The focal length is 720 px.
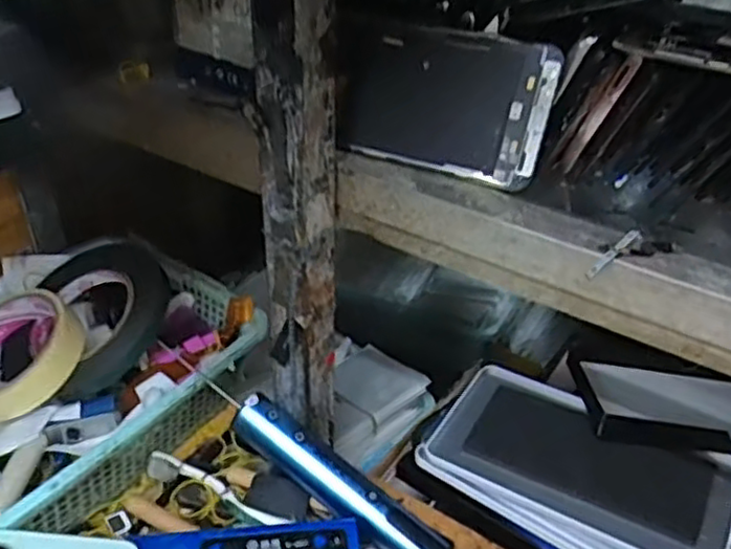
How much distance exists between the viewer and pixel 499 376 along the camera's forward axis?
521 millimetres

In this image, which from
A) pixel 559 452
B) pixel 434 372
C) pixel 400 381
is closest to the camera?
pixel 559 452

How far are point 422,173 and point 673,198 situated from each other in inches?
4.85

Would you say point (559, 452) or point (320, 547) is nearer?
point (320, 547)

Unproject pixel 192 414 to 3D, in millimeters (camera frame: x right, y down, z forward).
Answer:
(-121, 97, 505)

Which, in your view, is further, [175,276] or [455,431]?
[175,276]

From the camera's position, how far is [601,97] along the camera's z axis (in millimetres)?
350

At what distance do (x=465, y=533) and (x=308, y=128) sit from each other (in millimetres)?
276

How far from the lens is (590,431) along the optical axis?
469 millimetres

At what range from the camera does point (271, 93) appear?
345mm

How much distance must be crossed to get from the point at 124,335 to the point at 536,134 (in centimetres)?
29.7

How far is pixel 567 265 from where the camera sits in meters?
0.334

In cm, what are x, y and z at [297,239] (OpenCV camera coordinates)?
(-3.6, -1.9, 38.2)

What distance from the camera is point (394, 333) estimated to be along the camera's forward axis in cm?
79.4

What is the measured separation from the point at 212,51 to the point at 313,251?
0.146 meters

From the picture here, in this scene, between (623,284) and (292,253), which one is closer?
(623,284)

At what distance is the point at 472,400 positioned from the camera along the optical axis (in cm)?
49.9

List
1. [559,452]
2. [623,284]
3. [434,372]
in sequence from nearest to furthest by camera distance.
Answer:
1. [623,284]
2. [559,452]
3. [434,372]

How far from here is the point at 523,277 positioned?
1.155 ft

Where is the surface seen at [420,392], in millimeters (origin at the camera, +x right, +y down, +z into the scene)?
(50, 107, 661)

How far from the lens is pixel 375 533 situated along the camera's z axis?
1.410 feet

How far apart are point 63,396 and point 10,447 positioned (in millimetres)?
44
